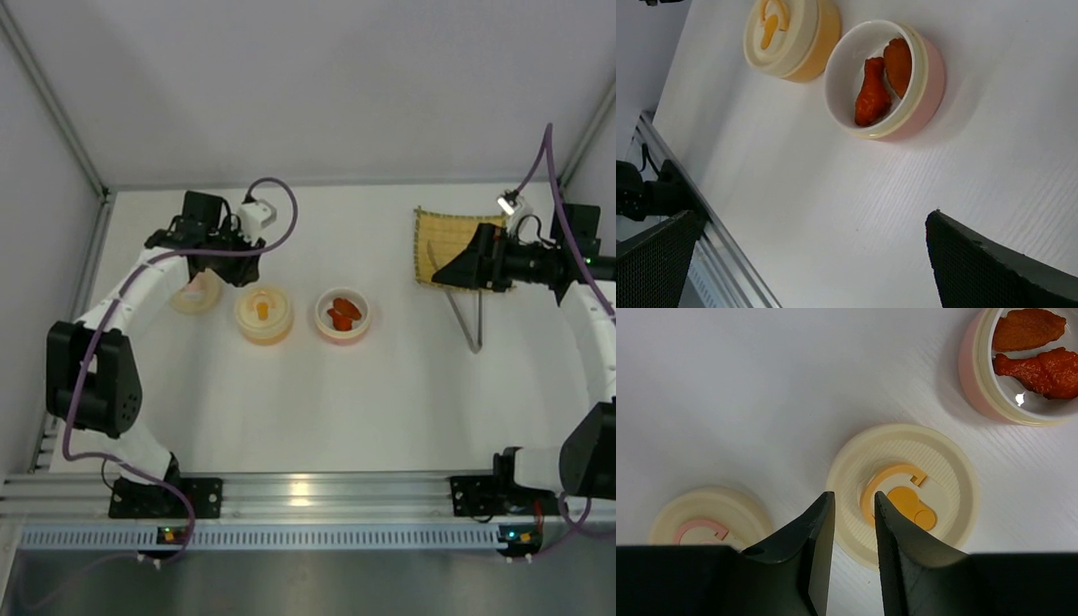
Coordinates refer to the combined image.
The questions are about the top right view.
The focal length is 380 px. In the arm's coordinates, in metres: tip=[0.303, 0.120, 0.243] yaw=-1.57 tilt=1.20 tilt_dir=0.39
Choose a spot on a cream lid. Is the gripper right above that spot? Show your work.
Cream lid: pixel (794, 21)
Going straight down, the gripper lands at: (1002, 224)
Offset right in the image ≈ -0.190 m
Offset up in the image ≈ 0.230 m
Image right, in the arm's axes = (cos(yaw), sin(yaw)) = (cos(-1.57), sin(-1.57)) = (0.001, -1.000)
Image up, in the arm's axes = (-sin(yaw), cos(yaw)) = (1.000, 0.001)
Move = offset right · image right + offset up · image up = -0.190 · (0.001, -1.000) + 0.230 · (1.000, 0.001) = (0.230, 0.190) m
New position = tip + move = (0.303, 0.120) + (0.230, 0.190) = (0.533, 0.310) m
Distance to move = √(0.230² + 0.190²) = 0.298 m
Lined up (within 0.02 m)? 0.298 ≥ 0.02, so no
